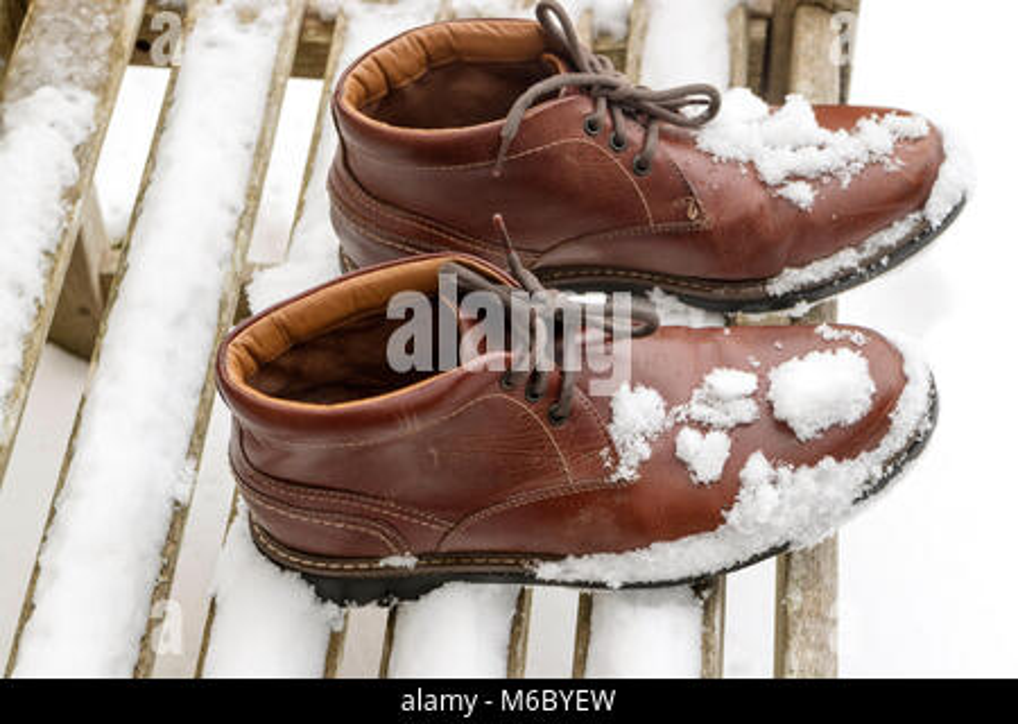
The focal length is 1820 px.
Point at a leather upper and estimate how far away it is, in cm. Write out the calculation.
Pixel: (580, 175)
Opposite edges: (340, 143), (919, 207)
Span in pixels = sqrt((919 - 340)**2 + (207 - 143)**2) = 583 px
True span ~ 25.6 cm
Distance = focal length * true span / span in pixels = 1820 * 25.6 / 583 = 79.9 cm
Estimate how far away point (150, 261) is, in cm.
86.0
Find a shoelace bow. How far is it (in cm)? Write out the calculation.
Pixel: (546, 317)
Opposite edges: (446, 263), (648, 335)
Span in pixels = sqrt((648 - 446)**2 + (335 - 263)**2) = 214 px
True span ~ 8.5 cm
Distance = focal length * true span / span in pixels = 1820 * 8.5 / 214 = 72.3 cm
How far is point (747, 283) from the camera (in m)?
0.821
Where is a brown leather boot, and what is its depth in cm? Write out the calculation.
Pixel: (550, 440)
Opposite edges: (238, 440), (924, 440)
Span in pixels = 924 - 238 = 686 px
True span ~ 28.1 cm
Distance = focal length * true span / span in pixels = 1820 * 28.1 / 686 = 74.6 cm
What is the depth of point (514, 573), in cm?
76.6
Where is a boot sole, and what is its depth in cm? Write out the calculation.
Pixel: (503, 564)
Opposite edges: (279, 564), (917, 455)
Span in pixels = sqrt((917 - 279)**2 + (564 - 455)**2) = 647 px
True span ~ 27.3 cm
Distance = focal length * true span / span in pixels = 1820 * 27.3 / 647 = 76.8 cm
